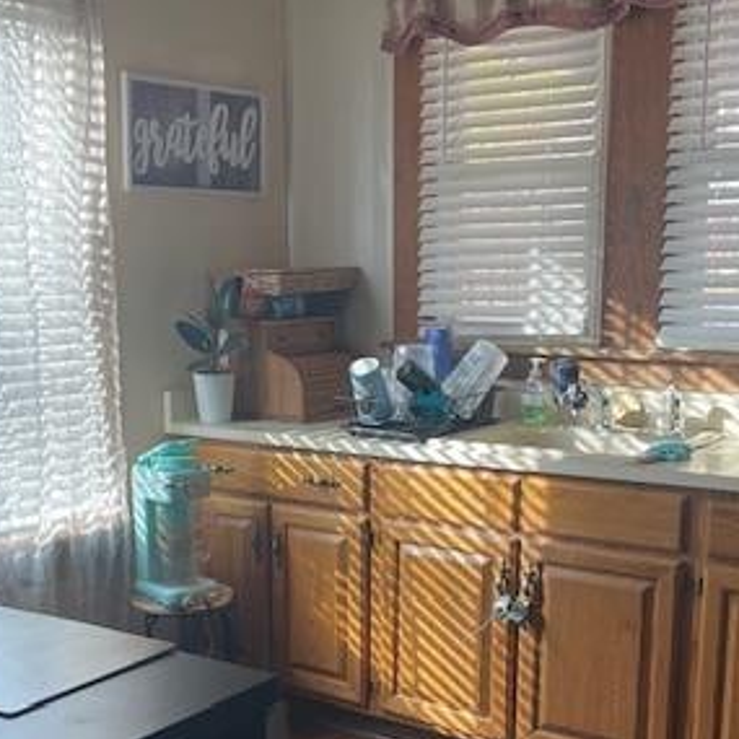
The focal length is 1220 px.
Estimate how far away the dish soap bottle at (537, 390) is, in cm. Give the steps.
Opposite edges: (537, 356), (537, 424)
Actual size ≈ 20.0 cm
Size in pixels = 424 - 356 = 68 px
Depth = focal length * actual size / size in pixels = 1220 * 20.0 / 68 = 358.8 cm
